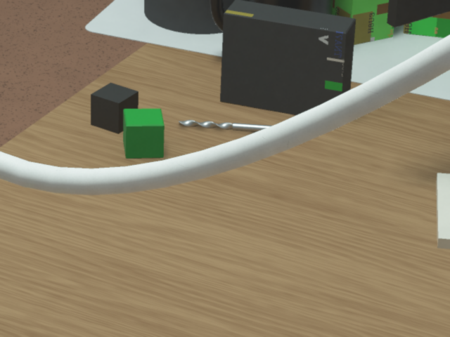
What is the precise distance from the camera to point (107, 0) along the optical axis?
3.499 m

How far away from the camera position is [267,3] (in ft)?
4.633

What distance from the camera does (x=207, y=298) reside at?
1.131m

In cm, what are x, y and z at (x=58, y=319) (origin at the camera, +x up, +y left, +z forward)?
(-8.9, 9.8, 110.3)

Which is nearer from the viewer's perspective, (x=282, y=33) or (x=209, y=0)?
(x=282, y=33)

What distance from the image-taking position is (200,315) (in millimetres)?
1113

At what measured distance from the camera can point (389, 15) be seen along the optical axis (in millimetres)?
1217

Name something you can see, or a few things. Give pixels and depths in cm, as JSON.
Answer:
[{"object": "box", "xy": [284, 57], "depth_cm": 133.7}]

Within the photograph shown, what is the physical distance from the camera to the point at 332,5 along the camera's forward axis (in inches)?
58.05

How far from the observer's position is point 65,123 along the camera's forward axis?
1.331 metres

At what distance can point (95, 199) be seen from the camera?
1234mm

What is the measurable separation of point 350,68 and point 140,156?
17.4 centimetres

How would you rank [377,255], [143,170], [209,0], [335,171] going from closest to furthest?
[143,170]
[377,255]
[335,171]
[209,0]

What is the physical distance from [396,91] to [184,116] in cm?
52.6

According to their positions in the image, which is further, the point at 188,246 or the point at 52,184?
the point at 188,246

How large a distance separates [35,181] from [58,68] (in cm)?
228.8

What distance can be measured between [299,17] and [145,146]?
0.495ft

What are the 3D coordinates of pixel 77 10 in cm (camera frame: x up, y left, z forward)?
(29.2, 27.1, 345.3)
